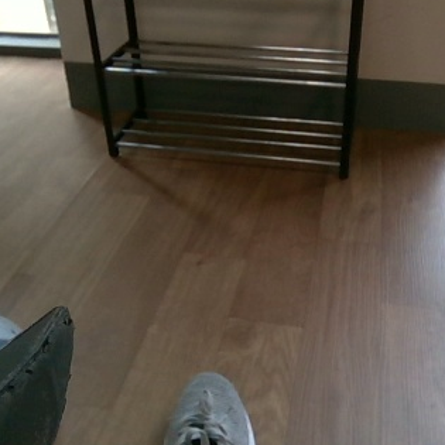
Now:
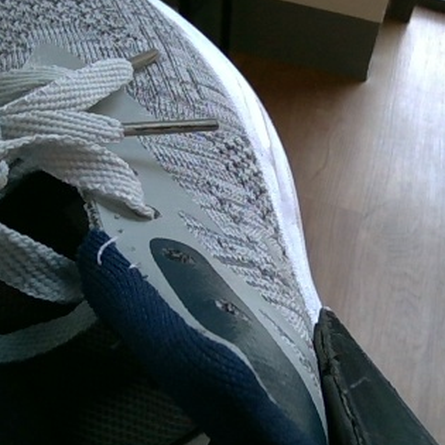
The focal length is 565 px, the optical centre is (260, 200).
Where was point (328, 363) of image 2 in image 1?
on the gripper
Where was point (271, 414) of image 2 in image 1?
on the gripper
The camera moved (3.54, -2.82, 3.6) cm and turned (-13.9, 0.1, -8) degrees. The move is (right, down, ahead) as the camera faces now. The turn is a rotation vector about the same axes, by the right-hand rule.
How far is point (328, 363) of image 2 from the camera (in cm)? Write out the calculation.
Match in image 1: it moves with the camera, so can't triangulate
Depth by eye: about 7.9 cm
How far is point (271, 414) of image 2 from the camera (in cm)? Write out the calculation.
Match in image 1: it moves with the camera, so can't triangulate
Depth by eye: about 6.1 cm
